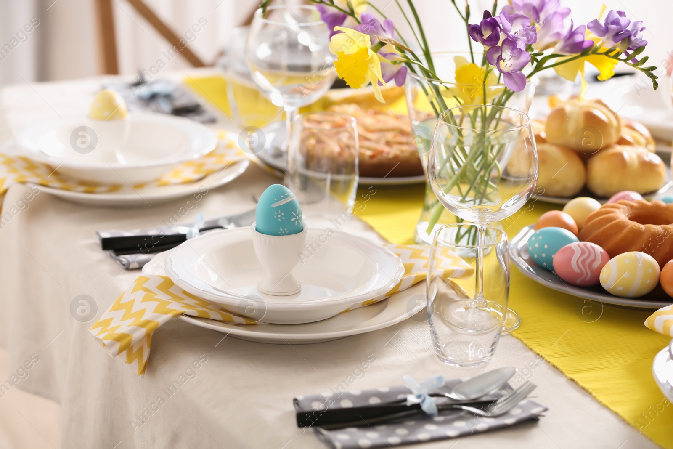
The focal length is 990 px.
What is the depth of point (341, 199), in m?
1.177
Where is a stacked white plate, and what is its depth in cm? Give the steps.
Position in the image: (302, 310)
Opposite edges: (143, 272), (421, 304)
Size in the image = sqrt((421 - 143)**2 + (304 - 272)**2) = 280 px
True size ~ 26.3 cm
Distance = focal length * true size / size in the image = 990 * 26.3 / 280 = 93.0 cm
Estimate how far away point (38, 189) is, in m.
1.162
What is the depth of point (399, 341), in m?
0.904
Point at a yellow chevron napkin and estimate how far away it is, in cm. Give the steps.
Position in the image: (175, 301)
Opposite edges: (89, 330), (463, 260)
Size in the image = sqrt((463 - 89)**2 + (330 - 260)**2) = 380 px
True size ~ 33.7 cm
Distance = focal length * true size / size in the image = 990 * 33.7 / 380 = 87.8 cm
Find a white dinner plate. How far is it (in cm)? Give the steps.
Position in the image: (320, 328)
Opposite edges: (179, 316), (421, 309)
Size in the image = sqrt((421 - 179)**2 + (316 - 309)**2) = 242 px
True size ~ 21.7 cm
Distance = focal length * true size / size in the image = 990 * 21.7 / 242 = 88.8 cm
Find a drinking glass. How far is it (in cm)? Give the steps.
Position in the image: (484, 171)
Opposite edges: (480, 105), (506, 331)
Size in the image = sqrt((506 - 480)**2 + (331 - 105)**2) = 227 px
True size ~ 21.9 cm
Distance = focal length * true size / size in the image = 990 * 21.9 / 227 = 95.5 cm
